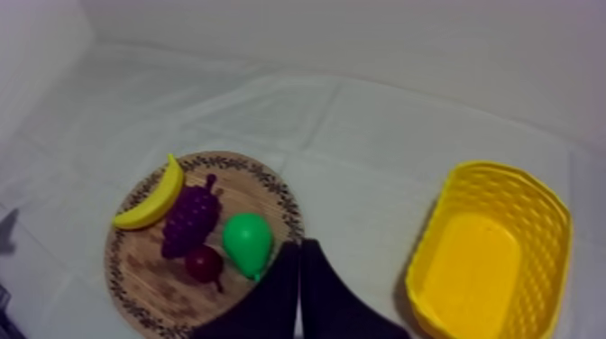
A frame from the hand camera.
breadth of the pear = 61 mm.
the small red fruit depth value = 413 mm.
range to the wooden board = 446 mm.
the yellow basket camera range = 400 mm.
